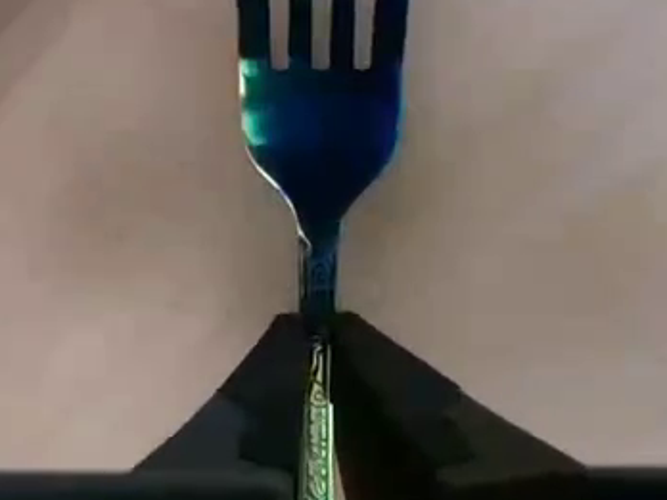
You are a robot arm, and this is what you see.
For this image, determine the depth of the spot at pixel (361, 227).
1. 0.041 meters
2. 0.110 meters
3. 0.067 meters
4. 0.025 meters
2.

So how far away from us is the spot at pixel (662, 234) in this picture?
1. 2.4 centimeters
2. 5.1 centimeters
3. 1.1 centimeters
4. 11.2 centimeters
4.

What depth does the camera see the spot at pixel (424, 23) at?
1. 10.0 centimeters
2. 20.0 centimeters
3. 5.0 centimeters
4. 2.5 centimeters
1.

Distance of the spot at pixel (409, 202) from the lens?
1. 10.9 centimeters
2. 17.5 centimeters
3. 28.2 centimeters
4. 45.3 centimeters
1.

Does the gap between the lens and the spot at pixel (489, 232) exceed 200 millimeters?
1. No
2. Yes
1.

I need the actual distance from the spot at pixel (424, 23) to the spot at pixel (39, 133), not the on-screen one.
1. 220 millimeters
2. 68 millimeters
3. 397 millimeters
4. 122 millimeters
2.

